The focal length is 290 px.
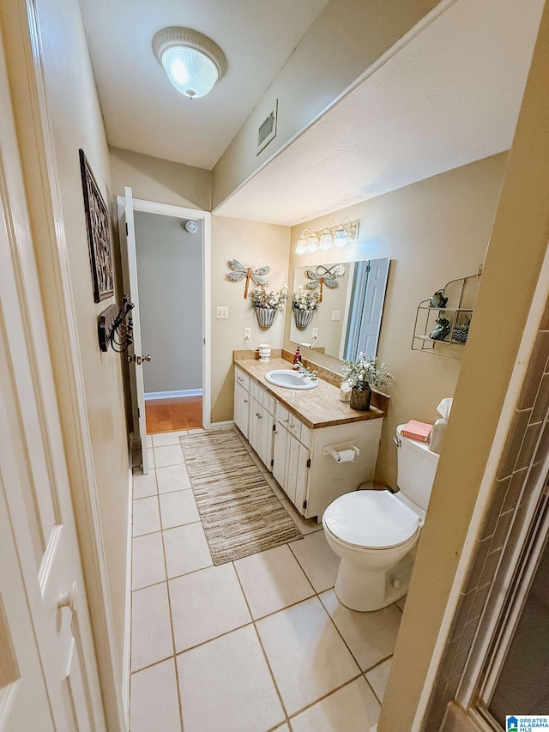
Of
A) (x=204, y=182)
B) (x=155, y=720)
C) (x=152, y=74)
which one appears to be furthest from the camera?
(x=204, y=182)

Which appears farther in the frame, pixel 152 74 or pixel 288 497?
pixel 288 497

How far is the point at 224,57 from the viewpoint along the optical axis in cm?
125

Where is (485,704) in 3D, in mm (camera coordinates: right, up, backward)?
(582, -934, -793)

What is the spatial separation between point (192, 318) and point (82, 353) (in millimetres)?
3154

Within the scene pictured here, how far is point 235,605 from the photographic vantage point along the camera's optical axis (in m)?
1.41

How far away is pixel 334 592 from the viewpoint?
150 centimetres

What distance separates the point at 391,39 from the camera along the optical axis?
0.77 meters

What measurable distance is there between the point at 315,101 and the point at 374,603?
7.29 ft

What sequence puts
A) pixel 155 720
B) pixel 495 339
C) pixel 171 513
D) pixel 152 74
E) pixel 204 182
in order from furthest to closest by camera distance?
pixel 204 182
pixel 171 513
pixel 152 74
pixel 155 720
pixel 495 339

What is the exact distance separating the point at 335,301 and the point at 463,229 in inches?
40.3

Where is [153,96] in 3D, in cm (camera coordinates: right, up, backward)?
(-64, 144, -153)

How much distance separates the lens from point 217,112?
1641 mm

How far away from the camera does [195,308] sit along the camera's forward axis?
3807mm

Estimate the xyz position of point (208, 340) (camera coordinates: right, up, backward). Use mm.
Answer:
(-644, 249, -2781)

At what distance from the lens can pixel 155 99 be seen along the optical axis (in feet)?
5.10

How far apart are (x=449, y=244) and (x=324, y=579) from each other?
1.89 meters

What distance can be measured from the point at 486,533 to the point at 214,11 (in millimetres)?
1871

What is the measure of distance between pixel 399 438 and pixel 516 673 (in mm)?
891

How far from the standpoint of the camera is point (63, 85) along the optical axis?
75 centimetres

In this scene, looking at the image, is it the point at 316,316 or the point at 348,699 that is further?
the point at 316,316

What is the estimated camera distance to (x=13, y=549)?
390 millimetres

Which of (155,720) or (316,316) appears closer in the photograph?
(155,720)
